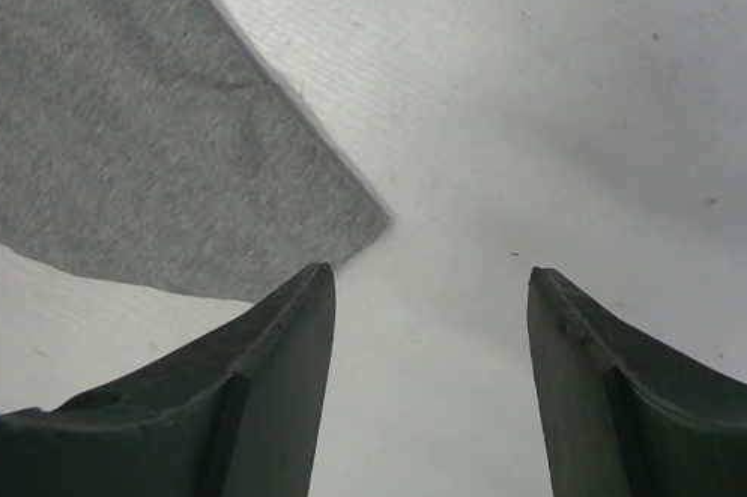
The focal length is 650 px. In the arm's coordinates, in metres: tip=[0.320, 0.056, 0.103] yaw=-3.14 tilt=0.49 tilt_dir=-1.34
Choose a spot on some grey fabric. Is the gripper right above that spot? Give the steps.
Grey fabric: at (50, 104)
Going straight down, the gripper lands at: (463, 148)
Gap right in the image ≈ -0.159 m
Gap up in the image ≈ 0.012 m
Image right, in the arm's axes = (cos(yaw), sin(yaw)) = (cos(-3.14), sin(-3.14)) = (-1.000, -0.002)
Image up, in the arm's axes = (-sin(yaw), cos(yaw)) = (0.002, -1.000)
Move = gap right × image right + gap up × image up = -0.159 × (-1.000, -0.002) + 0.012 × (0.002, -1.000) = (0.159, -0.012) m
Target = tip + move = (0.320, 0.056) + (0.159, -0.012) = (0.479, 0.044) m
Distance to move = √(0.159² + (-0.012)²) = 0.159 m
Lined up (within 0.02 m)? 0.159 ≥ 0.02, so no
